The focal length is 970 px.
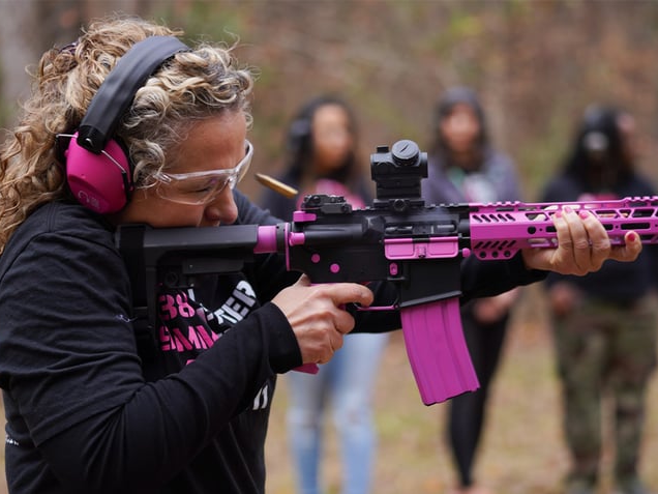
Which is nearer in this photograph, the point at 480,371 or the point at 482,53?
the point at 480,371

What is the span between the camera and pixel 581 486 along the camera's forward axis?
5.91 m

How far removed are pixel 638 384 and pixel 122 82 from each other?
15.3 ft

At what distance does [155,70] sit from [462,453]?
4.15 meters

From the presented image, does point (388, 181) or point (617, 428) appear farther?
point (617, 428)

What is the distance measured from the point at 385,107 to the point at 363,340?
299 inches

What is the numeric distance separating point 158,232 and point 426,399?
83 centimetres

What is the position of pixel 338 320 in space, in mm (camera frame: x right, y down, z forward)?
(22, 164, 2170)

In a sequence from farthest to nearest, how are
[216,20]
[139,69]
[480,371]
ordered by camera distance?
[216,20] → [480,371] → [139,69]

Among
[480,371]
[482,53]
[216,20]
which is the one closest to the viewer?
[480,371]

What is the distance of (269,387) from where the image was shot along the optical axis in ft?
7.50

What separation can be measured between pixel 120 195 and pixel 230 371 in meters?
0.46

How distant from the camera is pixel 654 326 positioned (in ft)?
19.2

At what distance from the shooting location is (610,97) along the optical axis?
1314cm

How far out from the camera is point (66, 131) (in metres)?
2.14

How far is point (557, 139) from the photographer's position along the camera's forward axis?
497 inches

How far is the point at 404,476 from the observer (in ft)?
22.2

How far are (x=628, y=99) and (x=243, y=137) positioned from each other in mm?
12257

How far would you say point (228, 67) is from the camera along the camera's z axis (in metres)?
2.21

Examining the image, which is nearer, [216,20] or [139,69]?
[139,69]

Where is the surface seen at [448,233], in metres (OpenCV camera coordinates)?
(0.29, -0.03, 2.38)

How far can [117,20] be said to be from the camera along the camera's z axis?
7.97 ft

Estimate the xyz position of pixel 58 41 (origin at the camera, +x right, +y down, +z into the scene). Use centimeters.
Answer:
(-217, -165, 787)
